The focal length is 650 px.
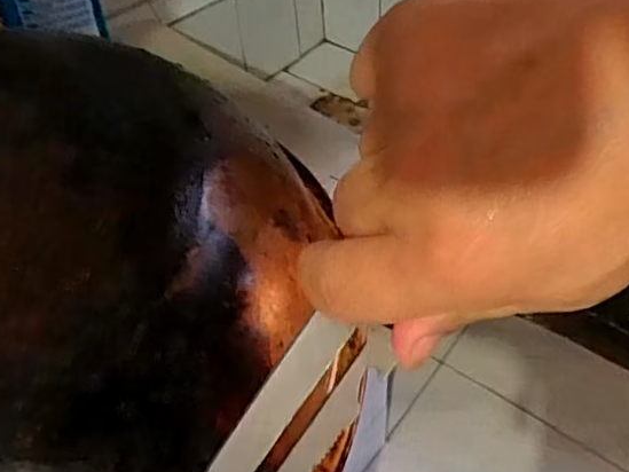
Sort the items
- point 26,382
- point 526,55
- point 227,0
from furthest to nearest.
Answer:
point 227,0, point 26,382, point 526,55

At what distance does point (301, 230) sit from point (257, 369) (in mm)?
64

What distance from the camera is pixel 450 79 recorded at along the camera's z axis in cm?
14.5

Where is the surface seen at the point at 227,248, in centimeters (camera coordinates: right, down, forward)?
(-2.9, 0.3, 23.0)

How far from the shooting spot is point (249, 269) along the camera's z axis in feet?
0.764

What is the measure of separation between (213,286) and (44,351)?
0.165 ft

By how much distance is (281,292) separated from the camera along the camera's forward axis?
0.782ft

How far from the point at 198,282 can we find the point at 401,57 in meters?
0.105

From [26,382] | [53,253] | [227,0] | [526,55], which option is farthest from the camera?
[227,0]

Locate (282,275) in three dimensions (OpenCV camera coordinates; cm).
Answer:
(-1.1, 1.4, 24.0)

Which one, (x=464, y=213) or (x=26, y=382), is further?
(x=26, y=382)

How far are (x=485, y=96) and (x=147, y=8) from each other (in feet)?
3.338

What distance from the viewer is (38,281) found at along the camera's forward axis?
21.3 cm

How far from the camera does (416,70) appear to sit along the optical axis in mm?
150

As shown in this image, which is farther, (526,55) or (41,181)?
(41,181)

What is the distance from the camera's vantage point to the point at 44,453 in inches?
7.49

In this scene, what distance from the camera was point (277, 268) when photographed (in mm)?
241

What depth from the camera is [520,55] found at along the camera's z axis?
0.139 metres

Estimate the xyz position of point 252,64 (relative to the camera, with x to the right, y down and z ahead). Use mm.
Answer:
(-118, -335, 1272)

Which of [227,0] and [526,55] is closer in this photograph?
[526,55]

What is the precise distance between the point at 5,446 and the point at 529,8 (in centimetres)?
17.3

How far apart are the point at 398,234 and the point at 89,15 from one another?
733 mm

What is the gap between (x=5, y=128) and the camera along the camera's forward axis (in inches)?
10.02
